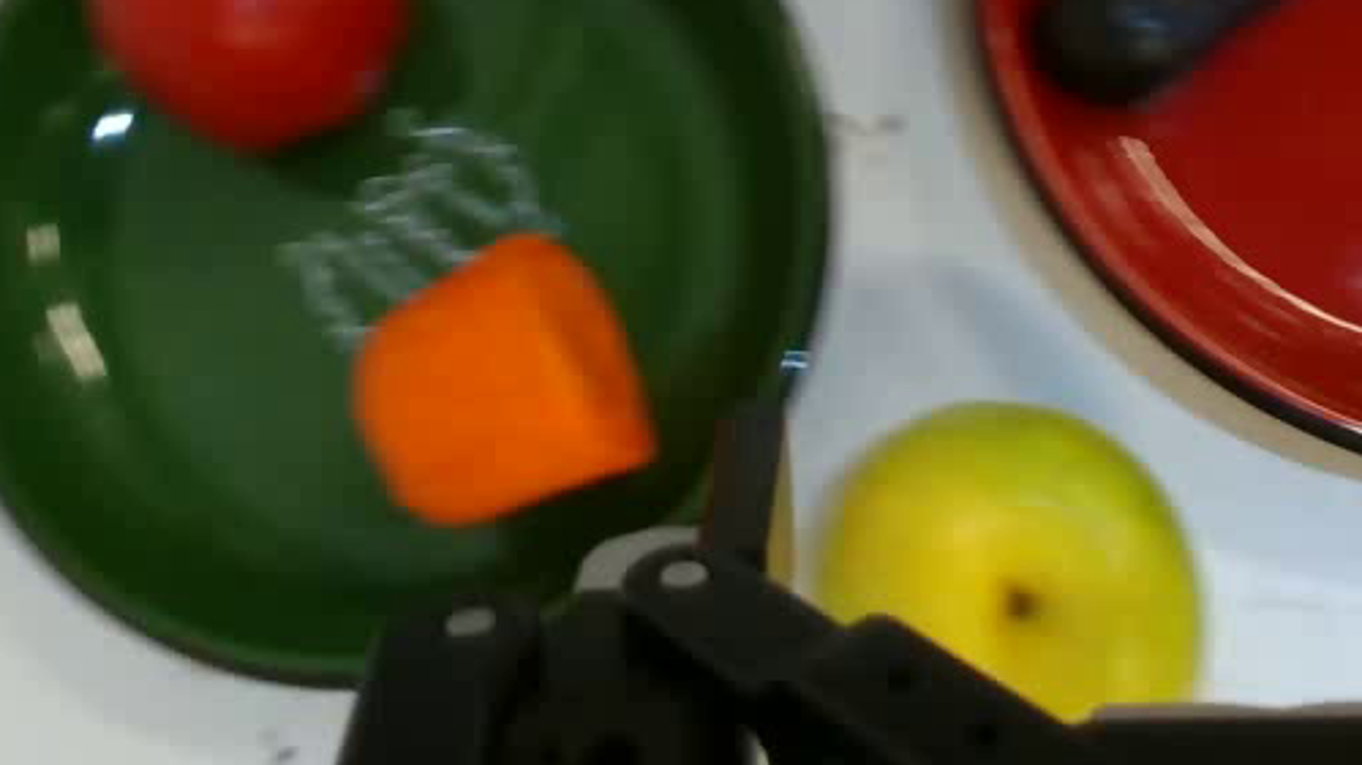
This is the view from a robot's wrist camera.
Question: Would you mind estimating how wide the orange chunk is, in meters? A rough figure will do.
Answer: Maybe 0.07m.

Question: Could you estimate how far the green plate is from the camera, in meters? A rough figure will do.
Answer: Close to 0.40m.

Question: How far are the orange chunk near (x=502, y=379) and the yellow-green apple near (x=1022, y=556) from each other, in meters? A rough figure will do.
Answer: Close to 0.12m.

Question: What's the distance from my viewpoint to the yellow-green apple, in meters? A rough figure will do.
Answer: It's about 0.34m away.

